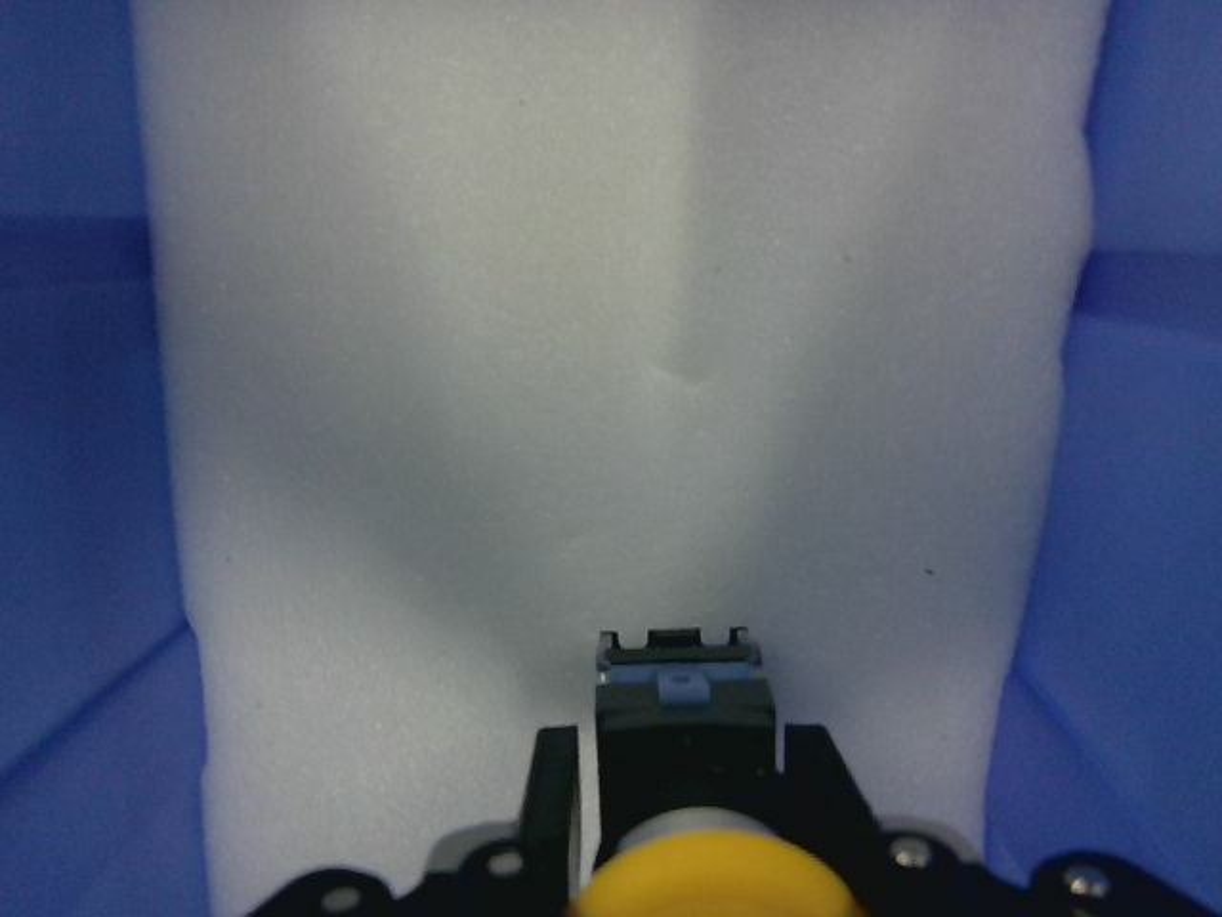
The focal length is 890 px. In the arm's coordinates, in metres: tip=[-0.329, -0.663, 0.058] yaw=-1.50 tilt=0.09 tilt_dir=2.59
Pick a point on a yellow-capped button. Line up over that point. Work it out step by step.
Yellow-capped button: pixel (701, 874)
Spot straight below the gripper: (677, 706)
Offset right in the image ~ 0.002 m
Offset up in the image ~ 0.014 m (as if seen from straight overhead; perspective puts the point's pixel below the landing spot)
Image right, in the arm's axes = (cos(yaw), sin(yaw)) = (cos(-1.50), sin(-1.50)) = (0.071, -0.997)
Image up, in the arm's axes = (-sin(yaw), cos(yaw)) = (0.997, 0.071)
Move = offset right * image right + offset up * image up = 0.002 * (0.071, -0.997) + 0.014 * (0.997, 0.071) = (0.014, -0.001) m
Goal = tip + move = (-0.329, -0.663) + (0.014, -0.001) = (-0.315, -0.664) m
Distance to move = sqrt(0.014**2 + (-0.001)**2) = 0.014 m
Lined up before the move (within 0.02 m)? 0.014 < 0.02, so yes
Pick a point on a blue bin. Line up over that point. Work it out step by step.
Blue bin: pixel (1110, 736)
Spot straight below the gripper: (677, 706)
Offset right in the image ~ 0.073 m
Offset up in the image ~ 0.011 m (as if seen from straight overhead; perspective puts the point's pixel below the landing spot)
Image right, in the arm's axes = (cos(yaw), sin(yaw)) = (cos(-1.50), sin(-1.50)) = (0.071, -0.997)
Image up, in the arm's axes = (-sin(yaw), cos(yaw)) = (0.997, 0.071)
Move = offset right * image right + offset up * image up = 0.073 * (0.071, -0.997) + 0.011 * (0.997, 0.071) = (0.016, -0.072) m
Goal = tip + move = (-0.329, -0.663) + (0.016, -0.072) = (-0.313, -0.735) m
Distance to move = sqrt(0.016**2 + (-0.072)**2) = 0.074 m
Lined up before the move (within 0.02 m)? 0.074 >= 0.02, so no
